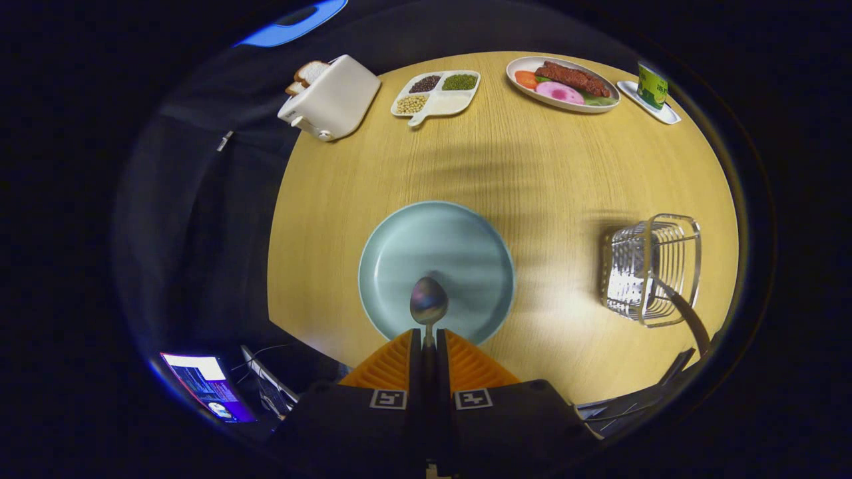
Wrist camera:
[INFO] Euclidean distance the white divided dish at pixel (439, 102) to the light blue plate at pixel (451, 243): 288 mm
